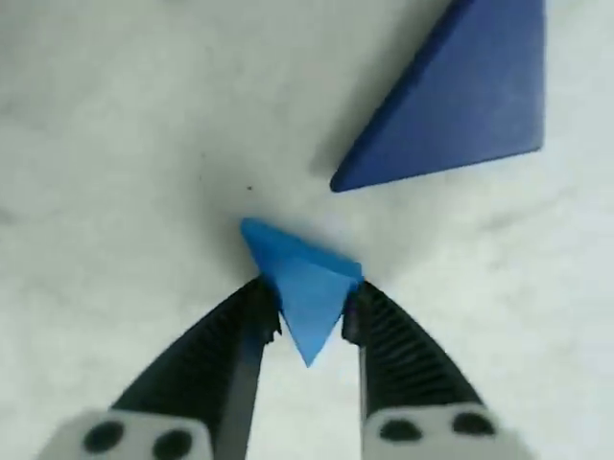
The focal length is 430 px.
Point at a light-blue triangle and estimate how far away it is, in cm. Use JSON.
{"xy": [308, 278], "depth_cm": 11.1}
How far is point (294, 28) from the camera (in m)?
0.09
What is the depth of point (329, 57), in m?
0.10
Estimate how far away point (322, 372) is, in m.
0.13
